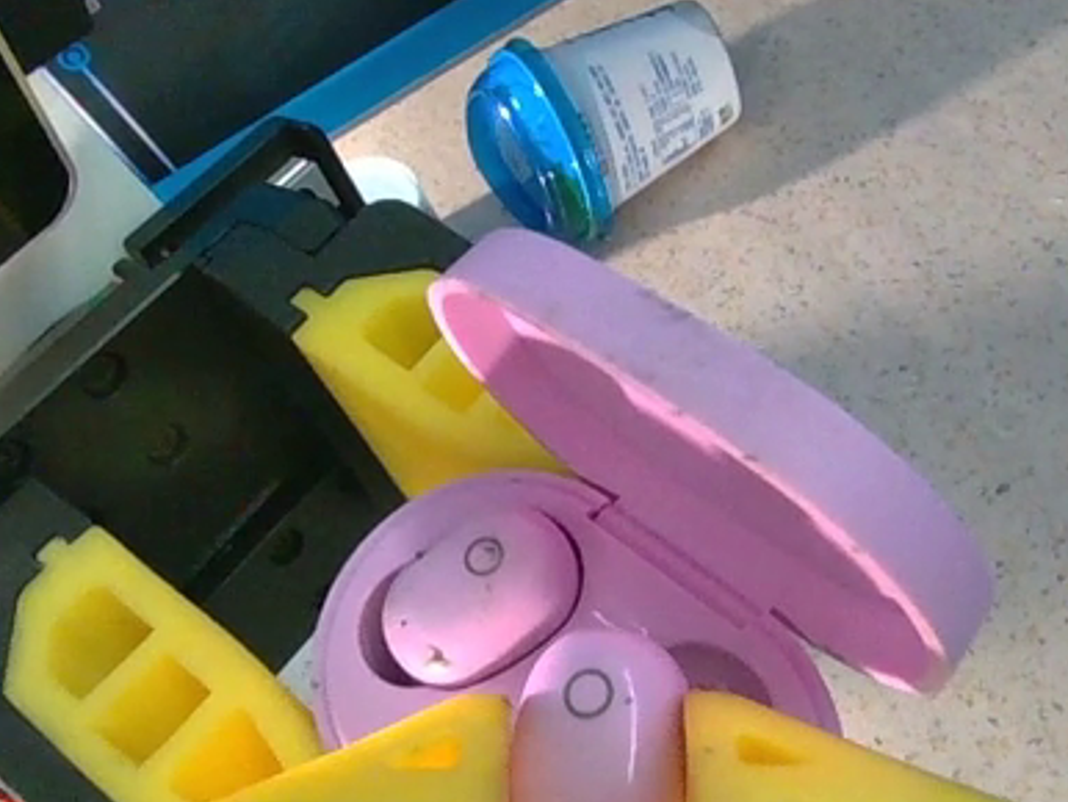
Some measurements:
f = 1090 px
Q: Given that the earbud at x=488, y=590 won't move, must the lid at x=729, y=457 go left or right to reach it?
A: left
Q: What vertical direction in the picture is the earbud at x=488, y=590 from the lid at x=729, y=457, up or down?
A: down
